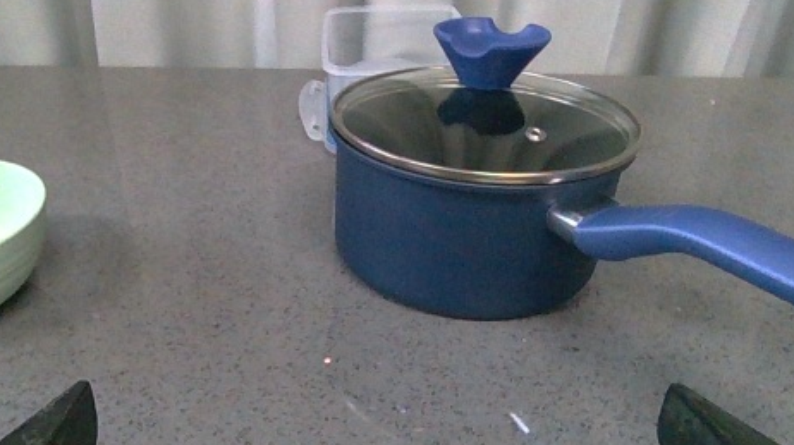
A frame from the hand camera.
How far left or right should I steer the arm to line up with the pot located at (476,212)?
right 7.3 cm
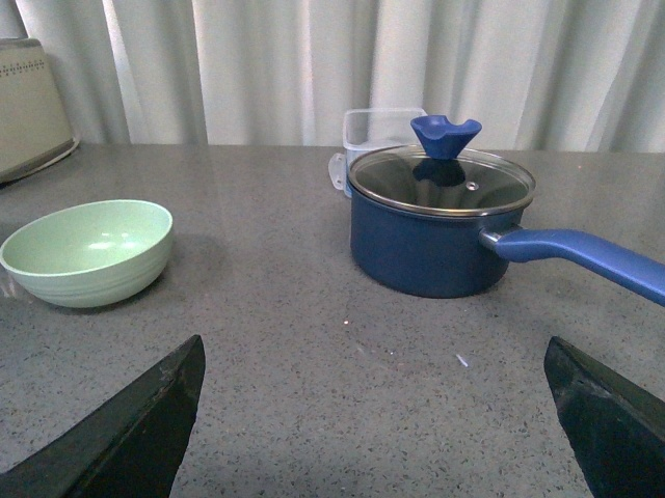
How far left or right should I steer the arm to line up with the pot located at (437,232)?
right 7.5 cm
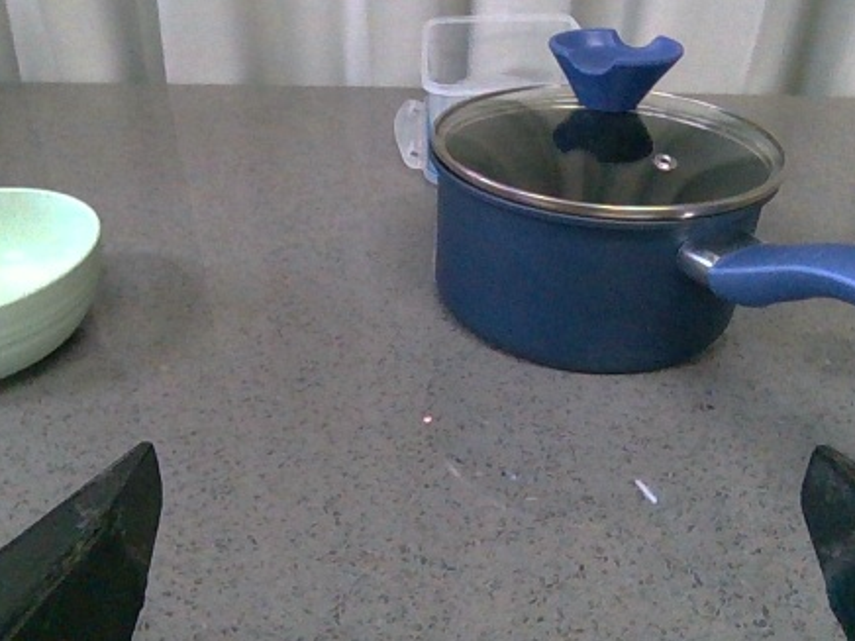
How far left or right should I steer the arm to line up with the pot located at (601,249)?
right 7.6 cm
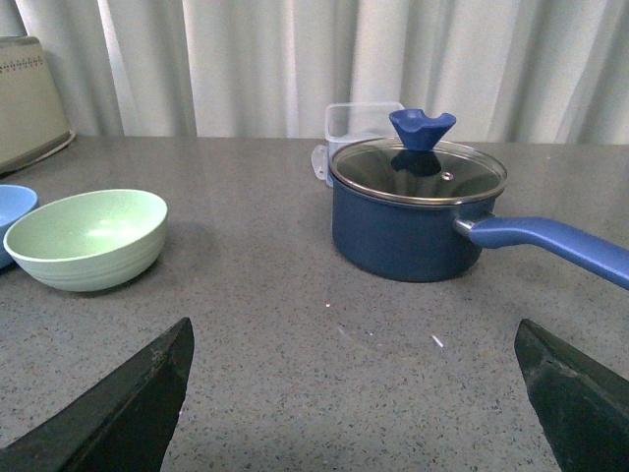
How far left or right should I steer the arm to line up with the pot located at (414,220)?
right 7.6 cm
